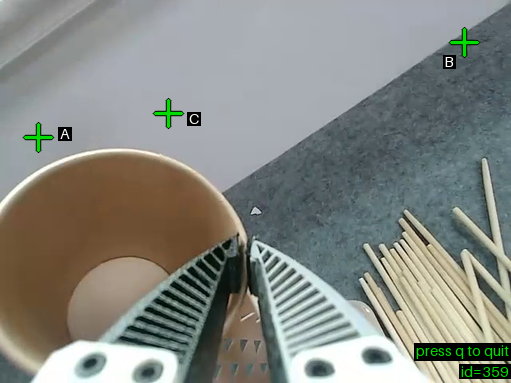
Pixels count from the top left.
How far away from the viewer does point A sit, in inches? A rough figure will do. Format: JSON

{"answer_in": 12}

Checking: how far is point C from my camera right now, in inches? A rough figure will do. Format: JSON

{"answer_in": 13}

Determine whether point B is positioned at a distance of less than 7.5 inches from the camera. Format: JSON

{"answer": false}

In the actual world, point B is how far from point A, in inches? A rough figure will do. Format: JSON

{"answer_in": 17}

